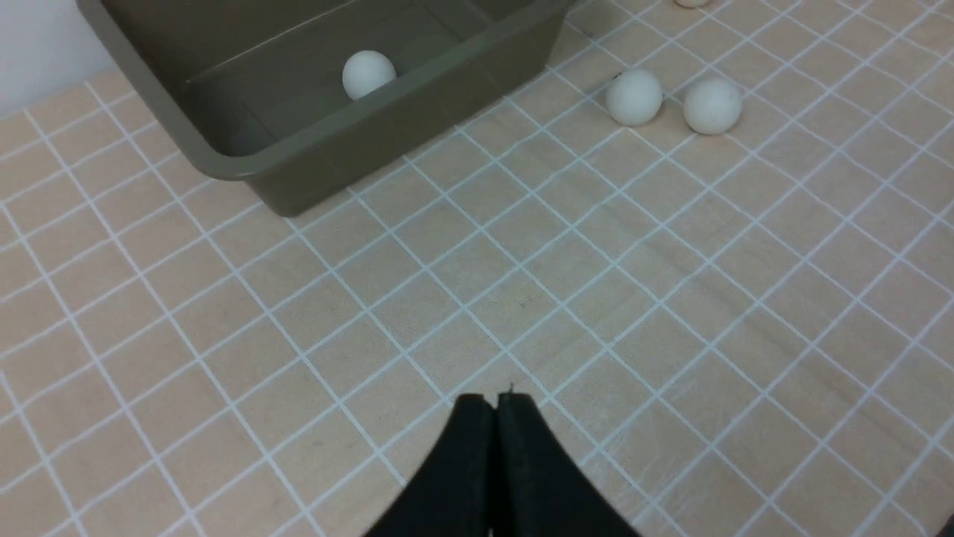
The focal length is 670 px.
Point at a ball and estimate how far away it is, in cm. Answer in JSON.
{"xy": [634, 92], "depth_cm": 47.6}
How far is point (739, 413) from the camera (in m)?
0.386
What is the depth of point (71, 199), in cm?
47.4
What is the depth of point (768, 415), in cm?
38.5
